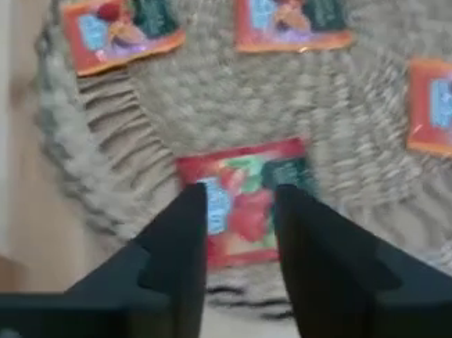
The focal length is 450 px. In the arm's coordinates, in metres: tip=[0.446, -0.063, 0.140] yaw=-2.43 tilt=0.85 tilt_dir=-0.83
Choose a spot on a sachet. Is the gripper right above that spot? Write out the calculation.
Sachet: pixel (241, 200)
Spot straight below the gripper: (232, 287)
Gap right in the picture: about 0.007 m
Gap up in the picture: about 0.045 m
Picture right, in the arm's axes = (cos(yaw), sin(yaw)) = (cos(-2.43), sin(-2.43)) = (-0.757, -0.653)
Picture up, in the arm's axes = (-sin(yaw), cos(yaw)) = (0.653, -0.757)
Move = gap right * picture right + gap up * picture up = 0.007 * (-0.757, -0.653) + 0.045 * (0.653, -0.757) = (0.024, -0.039) m
Goal = tip + move = (0.446, -0.063) + (0.024, -0.039) = (0.470, -0.102) m
Length of the move = sqrt(0.024^2 + (-0.039)^2) = 0.046 m
Lined up (within 0.02 m)? 0.046 >= 0.02, so no
